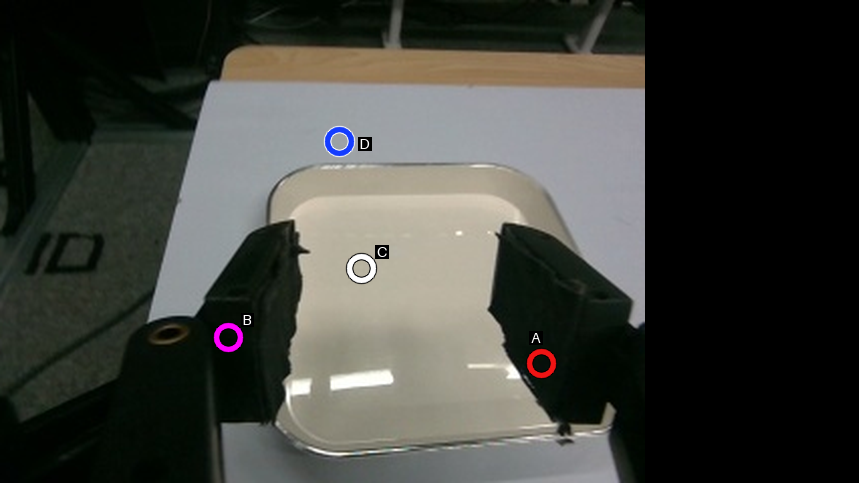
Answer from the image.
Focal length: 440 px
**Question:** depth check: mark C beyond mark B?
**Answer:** Yes.

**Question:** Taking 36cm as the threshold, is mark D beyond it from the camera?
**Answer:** No.

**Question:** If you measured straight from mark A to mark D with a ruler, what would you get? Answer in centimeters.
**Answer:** Around 22.5cm.

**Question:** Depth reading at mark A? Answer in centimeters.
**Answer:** Around 8.1cm.

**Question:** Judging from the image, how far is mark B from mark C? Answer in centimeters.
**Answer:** Around 14.9cm.

